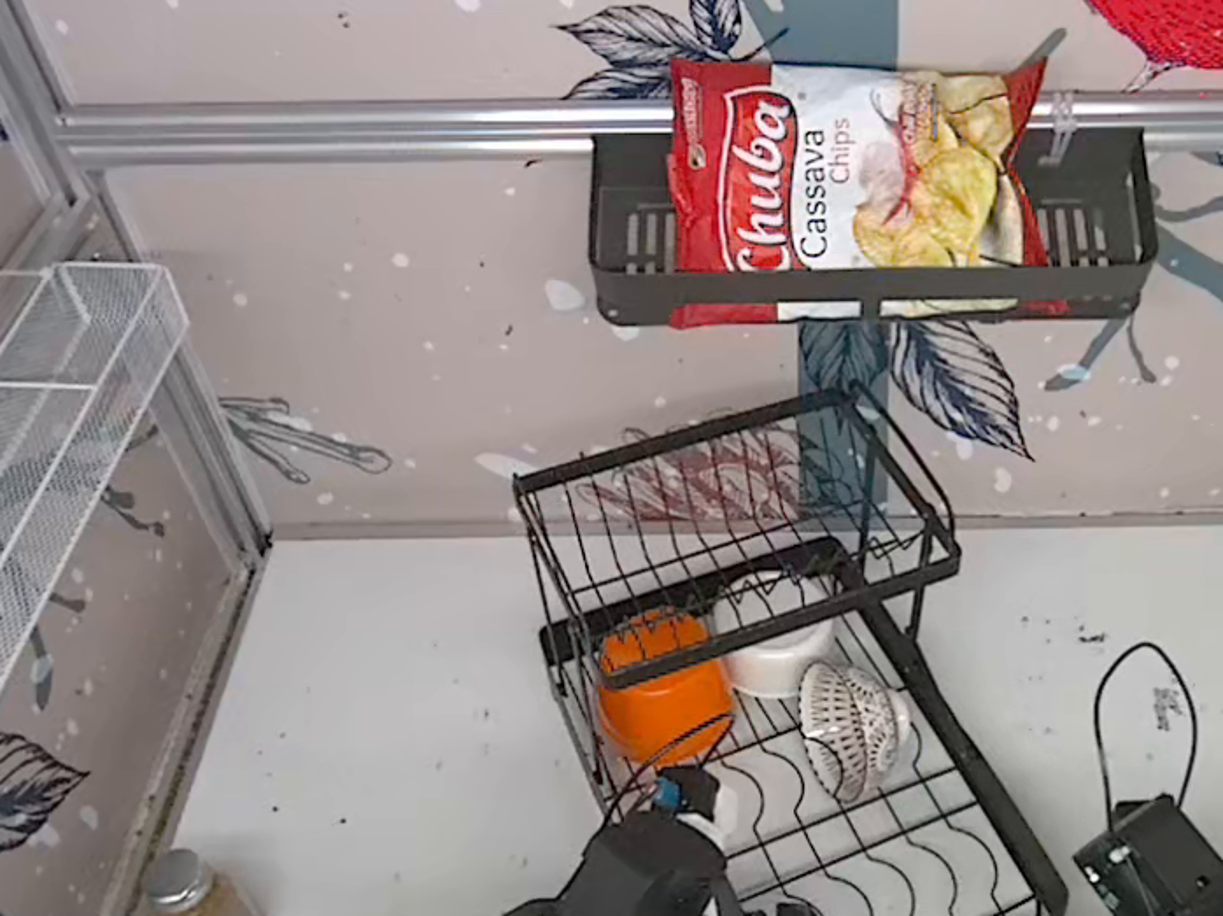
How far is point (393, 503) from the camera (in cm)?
123.9
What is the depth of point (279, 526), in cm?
127.5
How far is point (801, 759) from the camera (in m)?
1.051
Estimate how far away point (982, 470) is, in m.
1.229
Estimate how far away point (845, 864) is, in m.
0.972
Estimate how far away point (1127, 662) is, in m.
0.705
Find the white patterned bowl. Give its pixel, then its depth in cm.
(841, 724), 104.6 cm
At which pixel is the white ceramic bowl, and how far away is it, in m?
(784, 662), 1.047 m
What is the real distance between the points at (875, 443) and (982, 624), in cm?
27.1
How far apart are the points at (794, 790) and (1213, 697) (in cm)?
37.9
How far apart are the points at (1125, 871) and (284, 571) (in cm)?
87.5
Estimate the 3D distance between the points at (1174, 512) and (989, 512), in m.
0.191
